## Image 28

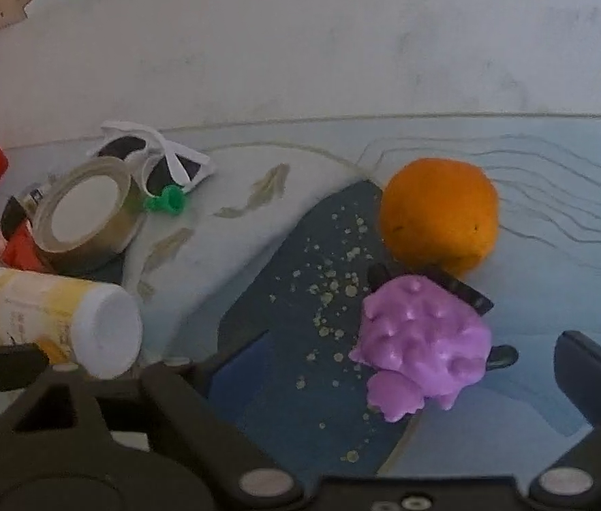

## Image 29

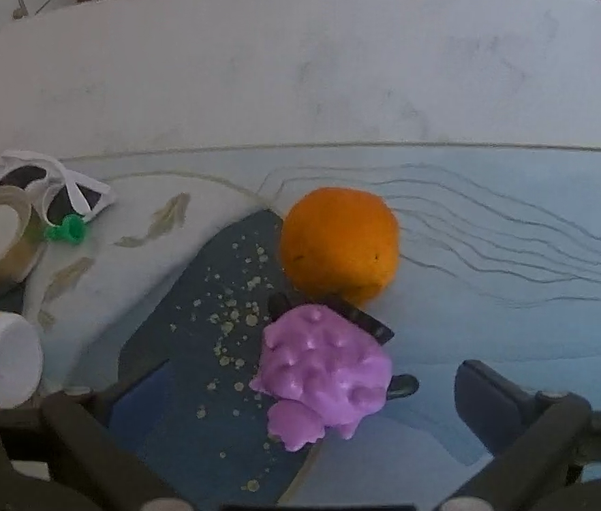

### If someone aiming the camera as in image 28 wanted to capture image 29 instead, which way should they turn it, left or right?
right

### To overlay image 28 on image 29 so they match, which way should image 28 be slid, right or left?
left

